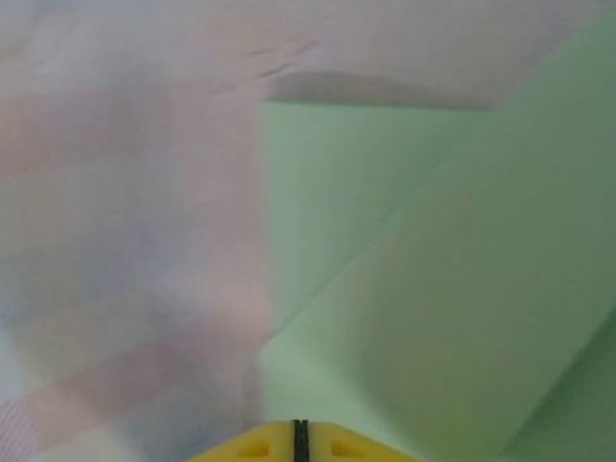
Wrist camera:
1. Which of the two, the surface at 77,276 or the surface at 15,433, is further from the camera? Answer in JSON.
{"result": "surface at 15,433"}
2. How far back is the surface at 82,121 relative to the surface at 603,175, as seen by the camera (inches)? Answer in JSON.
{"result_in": 4.0}
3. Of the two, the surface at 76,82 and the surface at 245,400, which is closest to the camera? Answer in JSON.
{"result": "surface at 245,400"}
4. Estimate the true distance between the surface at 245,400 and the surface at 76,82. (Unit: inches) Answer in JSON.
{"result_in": 4.5}
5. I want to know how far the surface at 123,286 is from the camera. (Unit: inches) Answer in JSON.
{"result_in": 7.1}
